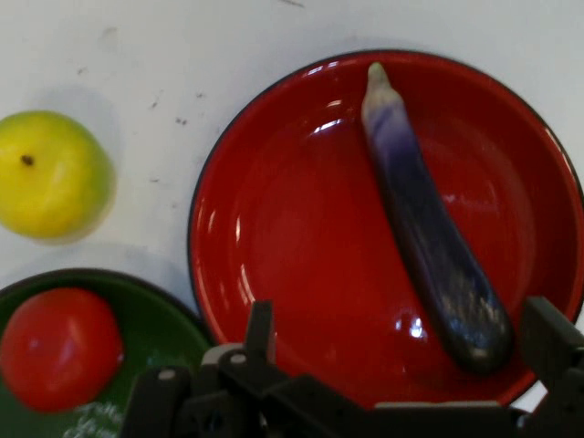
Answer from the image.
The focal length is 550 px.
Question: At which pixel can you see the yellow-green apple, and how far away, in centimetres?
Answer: (50, 174), 34.2 cm

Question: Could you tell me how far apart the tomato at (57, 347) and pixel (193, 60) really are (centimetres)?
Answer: 23.1

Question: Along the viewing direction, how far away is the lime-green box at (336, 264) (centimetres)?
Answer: No lime-green box in view

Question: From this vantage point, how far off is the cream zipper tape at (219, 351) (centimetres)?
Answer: Can't see any cream zipper tape

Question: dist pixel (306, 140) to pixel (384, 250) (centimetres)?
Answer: 9.6

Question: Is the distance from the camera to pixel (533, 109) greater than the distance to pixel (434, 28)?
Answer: No

